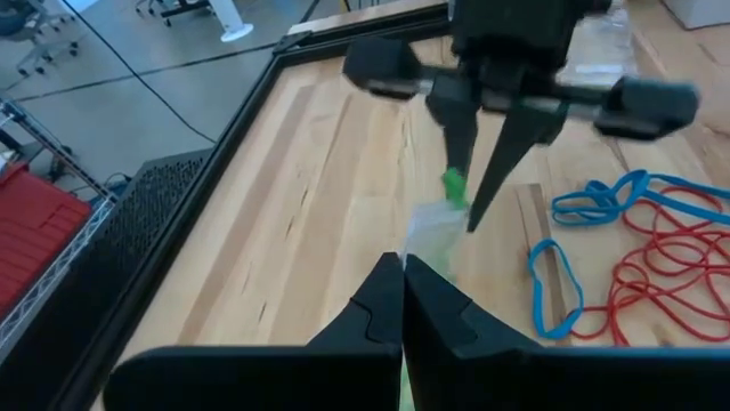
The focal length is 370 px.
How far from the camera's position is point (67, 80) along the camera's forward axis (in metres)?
3.829

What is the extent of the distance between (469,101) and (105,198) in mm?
1266

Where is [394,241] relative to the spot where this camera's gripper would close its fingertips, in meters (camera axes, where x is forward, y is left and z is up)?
(0.214, -0.013, -0.009)

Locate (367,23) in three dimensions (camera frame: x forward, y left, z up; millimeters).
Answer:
(618, 0, 312)

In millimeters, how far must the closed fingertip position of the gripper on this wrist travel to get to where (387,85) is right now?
155

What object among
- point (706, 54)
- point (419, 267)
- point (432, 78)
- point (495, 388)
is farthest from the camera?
point (706, 54)

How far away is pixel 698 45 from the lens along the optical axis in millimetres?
385

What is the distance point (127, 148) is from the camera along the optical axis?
2.402m

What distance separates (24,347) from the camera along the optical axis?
1.861ft

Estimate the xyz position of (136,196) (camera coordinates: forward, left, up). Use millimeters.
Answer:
(777, 491, 26)

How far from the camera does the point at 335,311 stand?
294mm

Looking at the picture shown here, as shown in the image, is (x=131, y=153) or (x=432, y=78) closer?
(x=432, y=78)

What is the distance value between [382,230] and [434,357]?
0.872 ft

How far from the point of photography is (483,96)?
0.697 ft

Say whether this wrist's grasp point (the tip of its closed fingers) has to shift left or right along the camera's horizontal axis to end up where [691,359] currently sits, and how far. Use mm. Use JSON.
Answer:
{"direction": "right", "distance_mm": 21}

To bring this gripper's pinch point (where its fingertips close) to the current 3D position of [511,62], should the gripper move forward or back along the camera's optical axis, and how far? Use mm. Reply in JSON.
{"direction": "forward", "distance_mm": 88}

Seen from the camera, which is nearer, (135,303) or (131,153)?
(135,303)

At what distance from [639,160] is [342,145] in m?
0.292

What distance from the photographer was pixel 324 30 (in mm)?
656

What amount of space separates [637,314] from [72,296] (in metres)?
0.778

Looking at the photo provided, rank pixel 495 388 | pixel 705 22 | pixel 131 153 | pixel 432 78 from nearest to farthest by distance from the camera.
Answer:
pixel 495 388, pixel 432 78, pixel 705 22, pixel 131 153

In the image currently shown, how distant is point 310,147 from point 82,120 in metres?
3.430

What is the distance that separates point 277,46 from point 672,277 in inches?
25.27

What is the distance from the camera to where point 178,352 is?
0.113 ft

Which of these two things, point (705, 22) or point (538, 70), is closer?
point (538, 70)

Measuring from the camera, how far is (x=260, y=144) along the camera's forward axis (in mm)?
490

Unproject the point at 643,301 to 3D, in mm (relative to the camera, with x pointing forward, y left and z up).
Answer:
(236, -178, -60)
